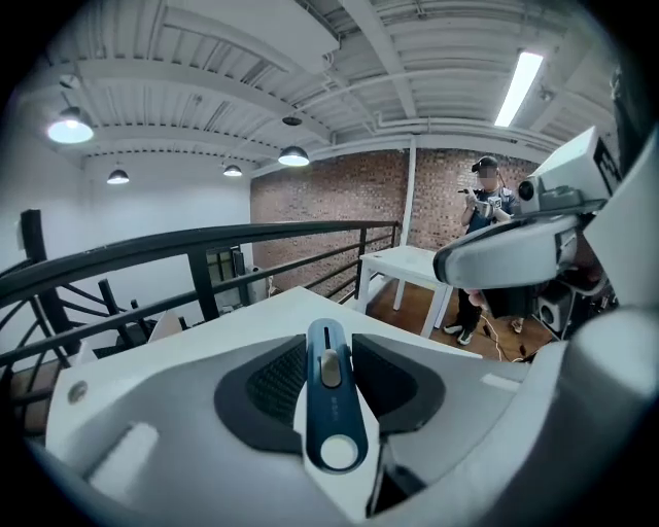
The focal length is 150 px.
more distant: the spot at pixel <270, 149> or the spot at pixel <367, 199> ... the spot at pixel <270, 149>
the spot at pixel <420, 135> z-depth ... 2.15 m
the spot at pixel <356, 237> z distance from camera ... 3.48 m
sensor-to-spot at pixel <472, 260> distance ... 0.07 m
the spot at pixel <257, 130> distance from the spot at pixel <472, 260> ... 4.51 m
the spot at pixel <257, 130> camera distance ... 2.87 m
the spot at pixel <272, 187> depth estimate ... 5.09 m
